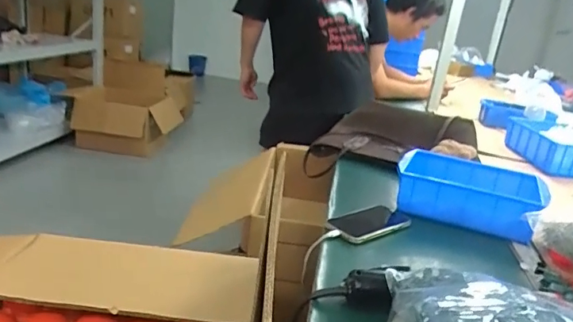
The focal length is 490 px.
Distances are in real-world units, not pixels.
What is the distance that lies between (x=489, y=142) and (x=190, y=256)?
1133 mm

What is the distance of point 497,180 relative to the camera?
94.4 cm

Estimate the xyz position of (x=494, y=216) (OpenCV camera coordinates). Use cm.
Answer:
(34.9, 9.3, 81.6)

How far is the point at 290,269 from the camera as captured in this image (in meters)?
0.985

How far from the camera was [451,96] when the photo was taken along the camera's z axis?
81.89 inches

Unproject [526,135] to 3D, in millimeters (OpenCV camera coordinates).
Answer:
(678, -73, 1373)

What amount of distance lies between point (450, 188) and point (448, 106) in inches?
52.53

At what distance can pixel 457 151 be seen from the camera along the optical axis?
3.452 feet

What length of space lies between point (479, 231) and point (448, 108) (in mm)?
1335

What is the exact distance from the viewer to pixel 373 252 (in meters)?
0.747

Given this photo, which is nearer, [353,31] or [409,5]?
[353,31]

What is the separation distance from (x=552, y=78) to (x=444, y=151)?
1855mm

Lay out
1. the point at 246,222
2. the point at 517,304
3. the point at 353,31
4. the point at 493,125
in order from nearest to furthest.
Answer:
the point at 517,304, the point at 246,222, the point at 353,31, the point at 493,125

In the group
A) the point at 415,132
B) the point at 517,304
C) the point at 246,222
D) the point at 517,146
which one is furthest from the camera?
the point at 517,146

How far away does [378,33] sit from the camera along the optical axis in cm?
166.4

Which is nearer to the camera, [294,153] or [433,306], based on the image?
[433,306]

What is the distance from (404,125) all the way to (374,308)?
2.244ft

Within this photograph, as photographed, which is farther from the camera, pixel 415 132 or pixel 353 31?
pixel 353 31

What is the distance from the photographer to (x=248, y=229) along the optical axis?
0.990 meters

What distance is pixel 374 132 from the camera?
120.0cm

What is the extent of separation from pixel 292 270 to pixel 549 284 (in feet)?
1.580

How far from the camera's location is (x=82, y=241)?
79.1 centimetres

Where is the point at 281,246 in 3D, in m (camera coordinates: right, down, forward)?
(-0.010, 0.172, 0.982)
